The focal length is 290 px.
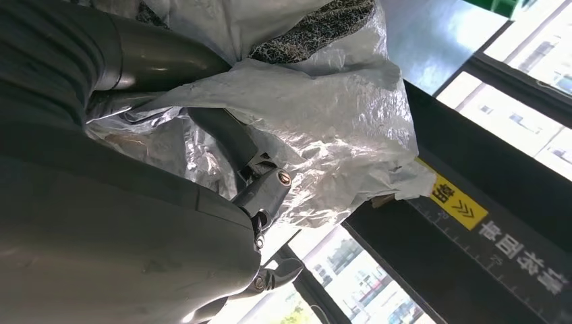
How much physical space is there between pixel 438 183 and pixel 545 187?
76mm

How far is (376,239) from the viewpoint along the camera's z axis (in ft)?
0.862

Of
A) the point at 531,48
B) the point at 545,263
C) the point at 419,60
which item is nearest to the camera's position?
the point at 545,263

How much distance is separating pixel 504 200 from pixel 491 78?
386.3cm

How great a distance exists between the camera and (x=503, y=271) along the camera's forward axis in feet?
0.728

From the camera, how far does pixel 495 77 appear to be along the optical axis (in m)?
3.254

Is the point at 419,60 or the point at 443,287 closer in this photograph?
the point at 443,287

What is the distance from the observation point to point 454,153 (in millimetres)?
258

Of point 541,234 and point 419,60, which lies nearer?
point 541,234

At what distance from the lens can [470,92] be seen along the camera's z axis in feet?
10.690

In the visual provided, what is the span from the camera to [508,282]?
219 mm

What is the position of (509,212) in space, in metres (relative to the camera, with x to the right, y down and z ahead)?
(0.179, 0.038, 0.231)

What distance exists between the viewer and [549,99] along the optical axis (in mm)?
2985

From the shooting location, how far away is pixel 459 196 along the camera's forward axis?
0.811ft

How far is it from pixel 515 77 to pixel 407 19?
3.705 meters

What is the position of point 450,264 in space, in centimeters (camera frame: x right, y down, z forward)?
(13.5, 8.0, 23.6)

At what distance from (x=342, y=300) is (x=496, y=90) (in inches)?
114.72

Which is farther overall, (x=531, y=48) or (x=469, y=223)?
(x=531, y=48)

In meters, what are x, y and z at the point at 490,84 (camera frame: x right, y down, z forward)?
(2.330, -0.930, 3.279)

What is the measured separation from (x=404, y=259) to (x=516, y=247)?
3.26 inches

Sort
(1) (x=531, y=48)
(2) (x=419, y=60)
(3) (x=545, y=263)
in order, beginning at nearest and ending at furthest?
(3) (x=545, y=263) → (2) (x=419, y=60) → (1) (x=531, y=48)

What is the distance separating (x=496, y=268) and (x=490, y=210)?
45mm

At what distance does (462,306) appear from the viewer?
225 millimetres
